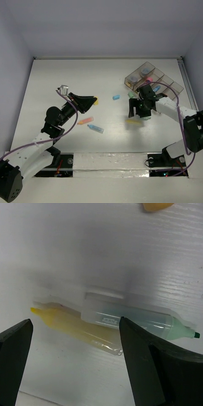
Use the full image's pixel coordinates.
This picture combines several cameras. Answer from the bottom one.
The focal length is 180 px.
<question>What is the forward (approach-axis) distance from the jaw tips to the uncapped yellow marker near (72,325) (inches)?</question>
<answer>About 0.7 in</answer>
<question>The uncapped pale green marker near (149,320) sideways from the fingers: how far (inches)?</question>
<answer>Right: 2.5 in</answer>
